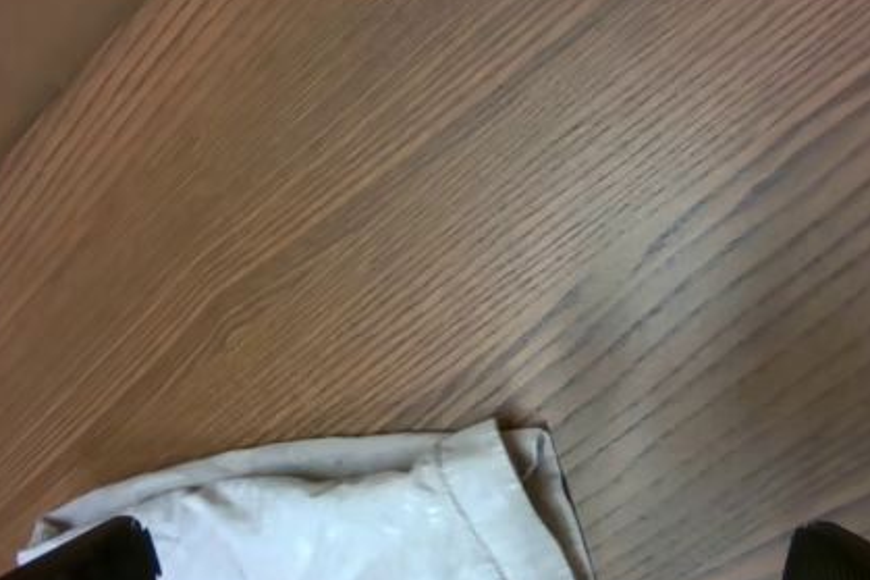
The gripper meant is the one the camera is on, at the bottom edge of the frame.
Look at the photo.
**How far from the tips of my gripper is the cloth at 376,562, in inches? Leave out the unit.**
9.1

